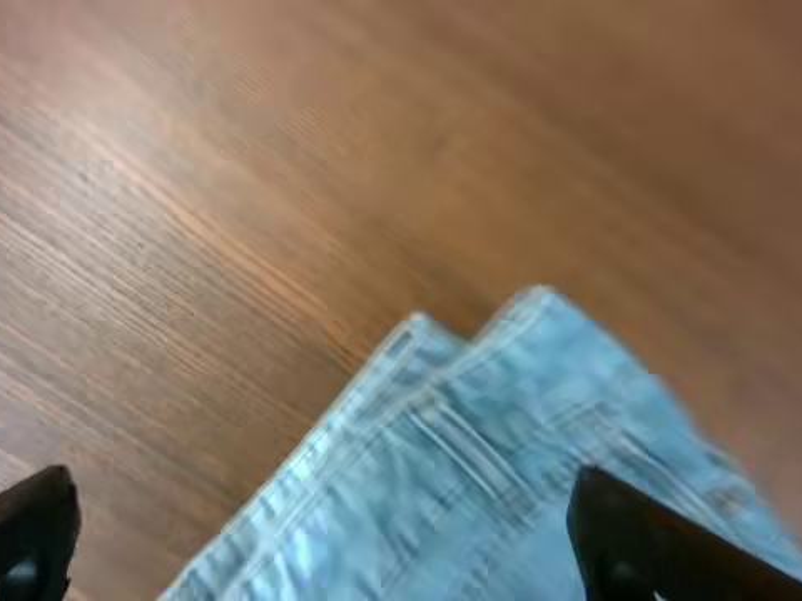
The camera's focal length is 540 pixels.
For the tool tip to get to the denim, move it 3.1cm right, 9.1cm down and 8.1cm forward.
